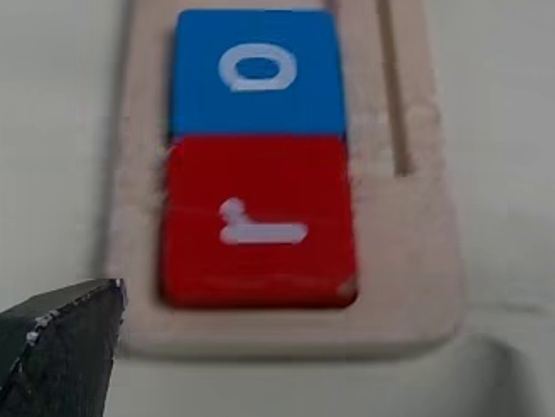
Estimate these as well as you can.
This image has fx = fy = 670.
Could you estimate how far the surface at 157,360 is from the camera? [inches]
4.0 in
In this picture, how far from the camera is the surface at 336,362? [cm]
10.3 cm
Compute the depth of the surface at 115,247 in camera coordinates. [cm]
11.0 cm
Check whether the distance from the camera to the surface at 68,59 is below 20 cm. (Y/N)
Y
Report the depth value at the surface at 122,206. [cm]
11.4 cm
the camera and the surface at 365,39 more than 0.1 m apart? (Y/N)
Y
